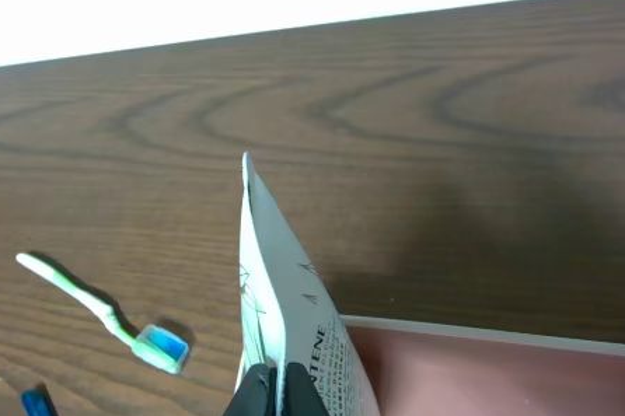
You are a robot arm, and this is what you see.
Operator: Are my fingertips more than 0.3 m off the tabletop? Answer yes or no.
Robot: No
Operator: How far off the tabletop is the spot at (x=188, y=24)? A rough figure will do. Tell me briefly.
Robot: Its height is 0.02 m.
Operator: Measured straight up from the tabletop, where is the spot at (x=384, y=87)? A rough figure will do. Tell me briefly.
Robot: Its height is 0.00 m.
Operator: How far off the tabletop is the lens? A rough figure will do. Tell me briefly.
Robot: The camera is at 0.29 m.
